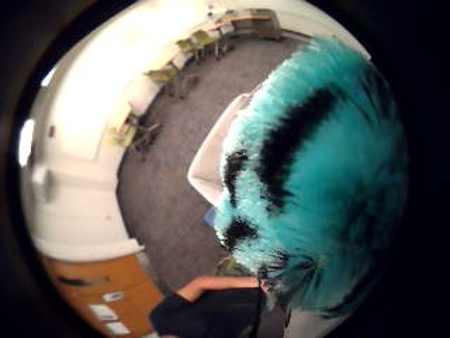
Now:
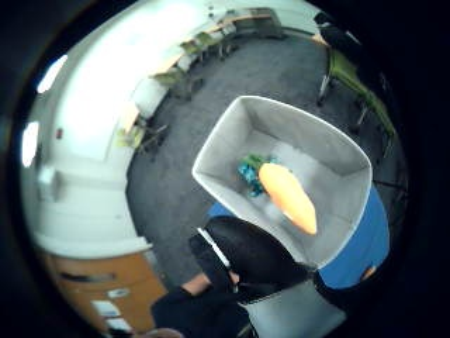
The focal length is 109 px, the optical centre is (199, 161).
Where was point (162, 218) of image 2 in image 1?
[153, 219]
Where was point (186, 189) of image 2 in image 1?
[177, 189]
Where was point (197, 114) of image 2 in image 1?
[189, 114]
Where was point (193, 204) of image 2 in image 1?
[184, 205]
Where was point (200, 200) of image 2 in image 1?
[192, 201]
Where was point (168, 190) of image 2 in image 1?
[159, 190]
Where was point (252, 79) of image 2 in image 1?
[245, 80]
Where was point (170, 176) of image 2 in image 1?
[161, 176]
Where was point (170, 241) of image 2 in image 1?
[162, 241]
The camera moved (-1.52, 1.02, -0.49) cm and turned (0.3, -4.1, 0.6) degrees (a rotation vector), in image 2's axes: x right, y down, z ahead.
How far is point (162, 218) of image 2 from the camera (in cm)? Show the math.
Same point in image 1: (153, 219)
Lens distortion: too large to triangulate
Depth: about 165.7 cm
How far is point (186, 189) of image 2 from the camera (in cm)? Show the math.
Same point in image 1: (177, 189)
Lens distortion: small
Without the rotation = (177, 189) rotated by (-0.3, 4.1, -0.6) degrees = (185, 189)
Disparity in x = 185 - 186 = -1 px, too small to triangulate
Depth: about 149.8 cm
